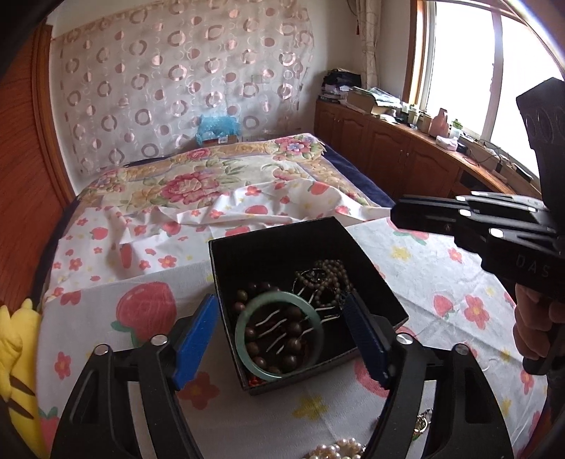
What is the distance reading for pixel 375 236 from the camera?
28.6 cm

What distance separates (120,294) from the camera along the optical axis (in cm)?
19.4

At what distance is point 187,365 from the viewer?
2.63 inches

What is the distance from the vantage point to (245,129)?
1778 millimetres

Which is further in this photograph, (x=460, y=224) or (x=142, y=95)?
(x=142, y=95)

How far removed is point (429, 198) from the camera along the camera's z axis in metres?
0.12

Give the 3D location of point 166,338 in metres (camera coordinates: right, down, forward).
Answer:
(-0.045, 0.038, 0.069)

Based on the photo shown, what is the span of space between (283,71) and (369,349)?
208.1 cm

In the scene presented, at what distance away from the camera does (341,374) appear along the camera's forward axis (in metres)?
0.16

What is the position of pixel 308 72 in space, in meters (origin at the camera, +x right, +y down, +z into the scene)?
(0.245, -1.568, 1.572)

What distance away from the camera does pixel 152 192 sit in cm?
84.9

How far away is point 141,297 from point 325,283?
0.641ft

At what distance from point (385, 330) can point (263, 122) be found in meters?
2.05

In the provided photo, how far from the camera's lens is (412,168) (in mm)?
1168

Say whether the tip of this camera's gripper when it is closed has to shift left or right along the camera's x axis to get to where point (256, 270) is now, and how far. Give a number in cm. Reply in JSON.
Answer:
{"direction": "left", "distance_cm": 2.5}

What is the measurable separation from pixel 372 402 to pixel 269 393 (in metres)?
0.09

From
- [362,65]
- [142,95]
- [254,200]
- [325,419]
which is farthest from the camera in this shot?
[362,65]

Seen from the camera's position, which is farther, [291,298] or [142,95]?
[142,95]

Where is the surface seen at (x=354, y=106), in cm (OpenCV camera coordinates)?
(59.0, -108.7, 145.7)

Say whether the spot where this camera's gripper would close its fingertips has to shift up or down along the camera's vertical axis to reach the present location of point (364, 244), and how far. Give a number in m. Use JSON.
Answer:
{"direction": "up", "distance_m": 0.029}

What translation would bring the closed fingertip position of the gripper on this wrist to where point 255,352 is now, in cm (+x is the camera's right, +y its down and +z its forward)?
(-2.1, 5.4, 2.4)

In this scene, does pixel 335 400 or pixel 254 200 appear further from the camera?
pixel 254 200

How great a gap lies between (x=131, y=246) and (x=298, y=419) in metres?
0.60

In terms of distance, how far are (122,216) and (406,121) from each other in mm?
1927

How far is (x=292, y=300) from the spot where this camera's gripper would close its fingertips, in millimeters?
47

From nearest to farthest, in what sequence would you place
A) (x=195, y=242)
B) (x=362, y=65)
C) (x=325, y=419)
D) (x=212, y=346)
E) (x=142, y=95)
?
(x=325, y=419) → (x=212, y=346) → (x=195, y=242) → (x=142, y=95) → (x=362, y=65)

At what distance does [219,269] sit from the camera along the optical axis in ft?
0.62
